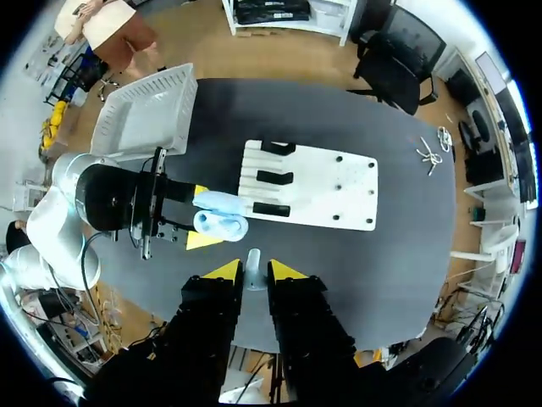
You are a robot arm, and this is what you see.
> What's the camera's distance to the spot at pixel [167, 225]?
174 millimetres
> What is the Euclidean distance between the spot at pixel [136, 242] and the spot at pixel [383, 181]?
618 millimetres
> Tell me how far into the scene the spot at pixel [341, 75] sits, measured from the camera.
1165 millimetres
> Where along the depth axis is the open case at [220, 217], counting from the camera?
157 millimetres
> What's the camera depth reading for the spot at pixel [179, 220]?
369 millimetres
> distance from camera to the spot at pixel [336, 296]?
325 millimetres
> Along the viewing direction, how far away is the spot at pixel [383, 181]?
341 millimetres
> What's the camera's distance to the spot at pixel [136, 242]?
370 millimetres
